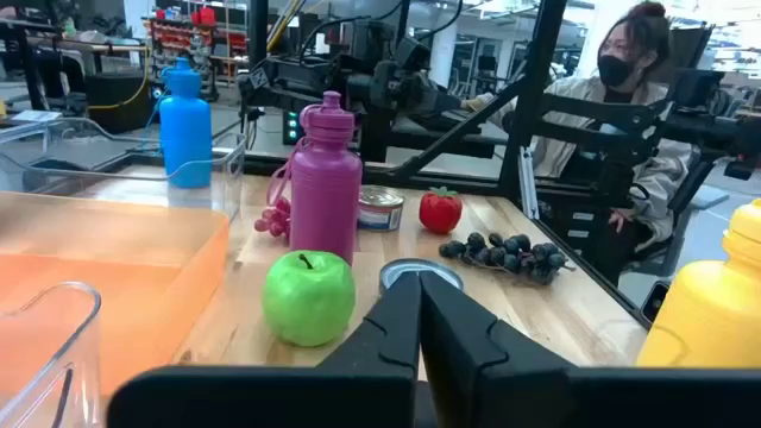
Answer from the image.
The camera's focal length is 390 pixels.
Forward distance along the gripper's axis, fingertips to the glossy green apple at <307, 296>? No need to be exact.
16 cm

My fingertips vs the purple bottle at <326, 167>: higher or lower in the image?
lower

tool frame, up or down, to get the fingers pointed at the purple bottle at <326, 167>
down

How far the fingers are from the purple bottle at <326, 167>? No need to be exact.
29 cm

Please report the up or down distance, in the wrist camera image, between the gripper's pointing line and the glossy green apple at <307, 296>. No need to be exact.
down by 10 cm

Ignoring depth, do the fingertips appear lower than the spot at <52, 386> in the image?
no

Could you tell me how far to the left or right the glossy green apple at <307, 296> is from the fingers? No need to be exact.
left by 7 cm

